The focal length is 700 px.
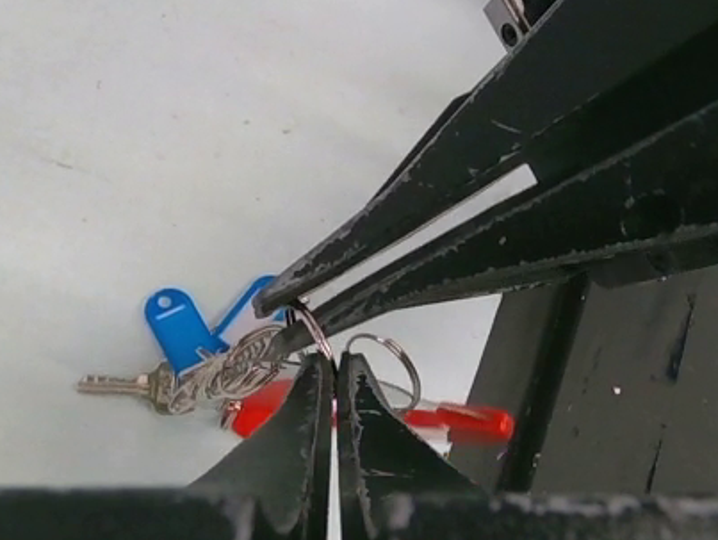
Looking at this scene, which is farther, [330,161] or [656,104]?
[330,161]

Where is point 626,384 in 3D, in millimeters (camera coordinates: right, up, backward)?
(138, -59, -361)

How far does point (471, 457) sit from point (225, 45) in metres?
0.24

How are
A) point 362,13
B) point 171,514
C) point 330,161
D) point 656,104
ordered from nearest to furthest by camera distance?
1. point 171,514
2. point 656,104
3. point 330,161
4. point 362,13

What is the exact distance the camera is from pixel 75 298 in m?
0.31

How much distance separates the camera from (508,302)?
0.37 metres

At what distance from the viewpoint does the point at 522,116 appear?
11.9cm

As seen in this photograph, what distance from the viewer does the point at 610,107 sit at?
0.11 metres

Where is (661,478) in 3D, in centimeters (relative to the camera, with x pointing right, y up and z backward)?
(15.2, -10.5, -34.9)

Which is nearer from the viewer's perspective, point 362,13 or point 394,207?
point 394,207

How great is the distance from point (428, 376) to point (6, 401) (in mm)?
191

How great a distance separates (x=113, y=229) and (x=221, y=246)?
0.167ft

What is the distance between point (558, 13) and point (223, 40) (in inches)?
11.24

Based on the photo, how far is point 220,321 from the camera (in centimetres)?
32.3

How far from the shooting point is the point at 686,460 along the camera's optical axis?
0.35 m

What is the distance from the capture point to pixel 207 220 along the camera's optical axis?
0.34 m

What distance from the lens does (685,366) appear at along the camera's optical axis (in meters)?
0.37

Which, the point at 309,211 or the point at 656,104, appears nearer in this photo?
the point at 656,104

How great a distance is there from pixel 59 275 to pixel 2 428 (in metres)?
0.07

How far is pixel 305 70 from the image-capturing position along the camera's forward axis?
0.37 metres

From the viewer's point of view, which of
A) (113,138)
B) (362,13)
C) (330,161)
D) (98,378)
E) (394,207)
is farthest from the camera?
(362,13)

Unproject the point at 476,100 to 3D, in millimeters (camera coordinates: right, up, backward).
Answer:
(20, 29, -122)

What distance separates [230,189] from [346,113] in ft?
0.25
